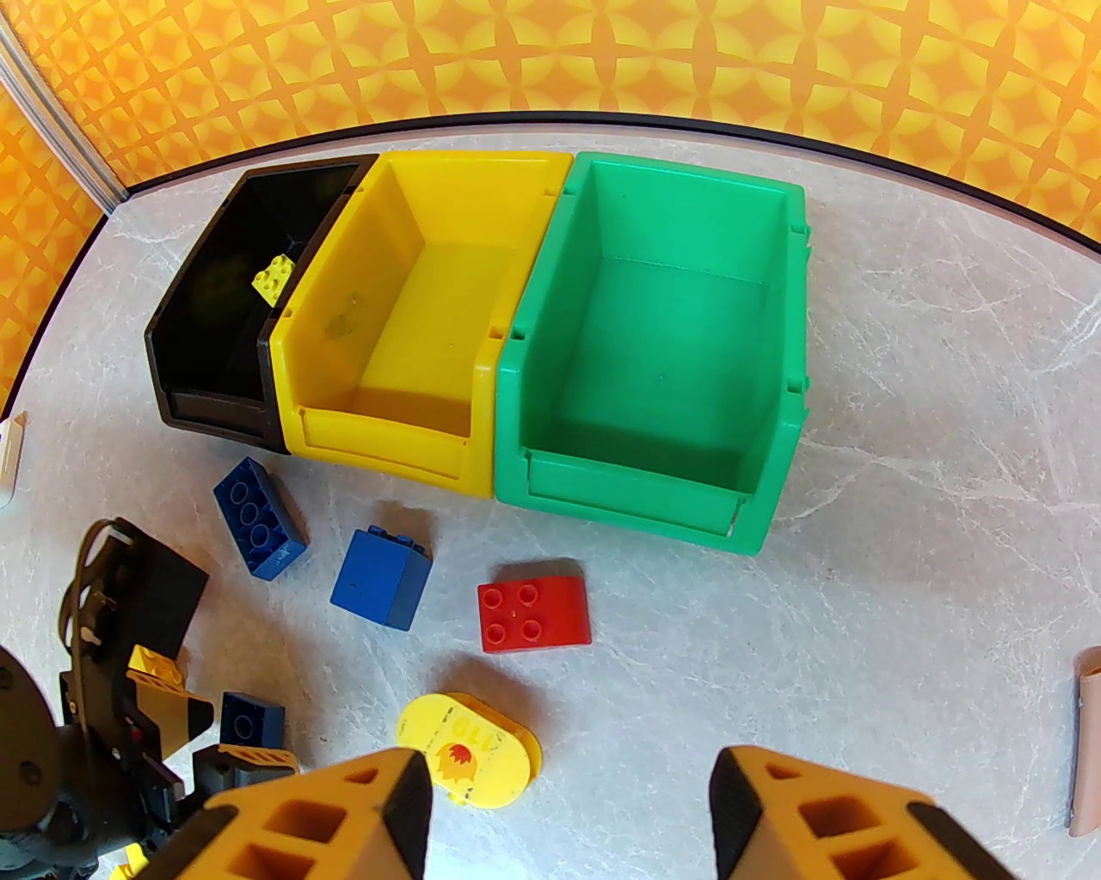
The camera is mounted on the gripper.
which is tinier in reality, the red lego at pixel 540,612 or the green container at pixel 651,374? The red lego.
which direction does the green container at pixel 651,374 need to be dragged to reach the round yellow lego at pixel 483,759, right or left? Left.
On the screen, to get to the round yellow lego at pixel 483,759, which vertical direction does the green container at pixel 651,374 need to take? Down.
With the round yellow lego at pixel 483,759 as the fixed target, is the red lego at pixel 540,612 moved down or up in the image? Down.
